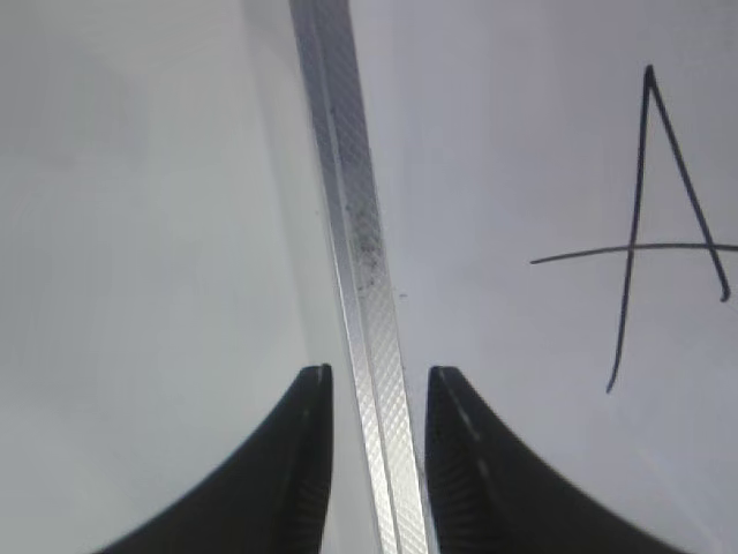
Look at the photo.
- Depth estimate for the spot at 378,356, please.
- 21.2 centimeters
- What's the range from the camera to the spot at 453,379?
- 10.8 centimeters
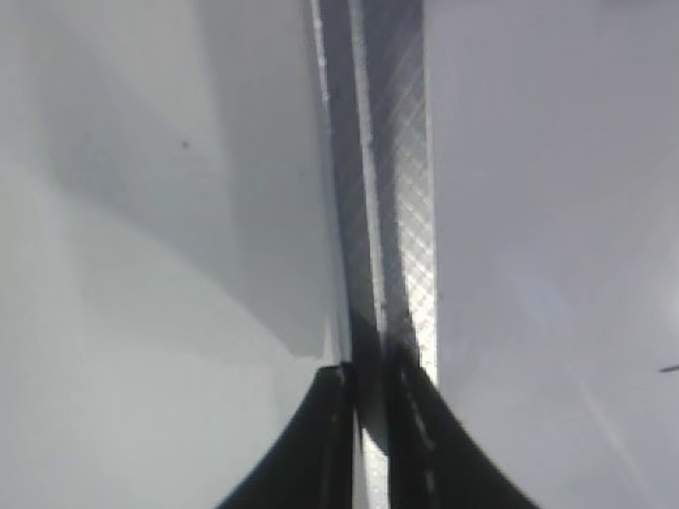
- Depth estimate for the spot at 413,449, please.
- 8.8 centimeters
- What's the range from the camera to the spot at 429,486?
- 7.9 centimeters
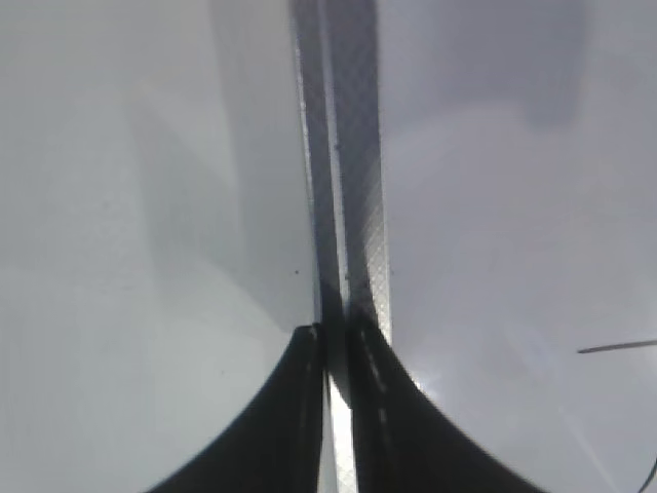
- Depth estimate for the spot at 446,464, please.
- 6.7 centimeters
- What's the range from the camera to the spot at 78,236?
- 13.0 centimeters
